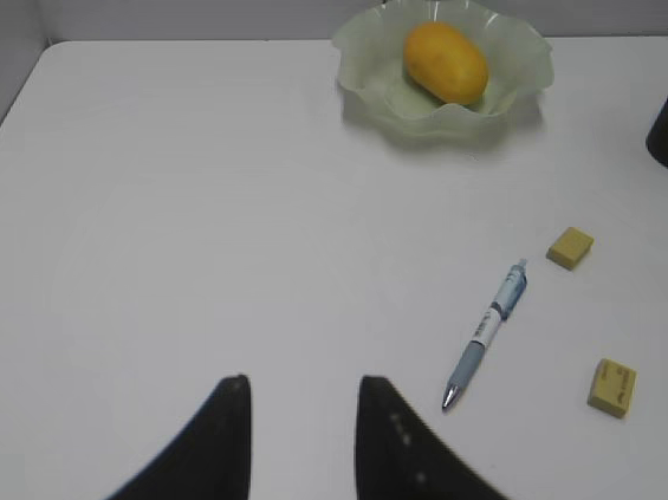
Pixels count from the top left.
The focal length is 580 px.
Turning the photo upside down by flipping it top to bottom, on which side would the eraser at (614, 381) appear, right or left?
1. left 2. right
2
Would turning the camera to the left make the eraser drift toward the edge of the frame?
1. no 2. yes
2
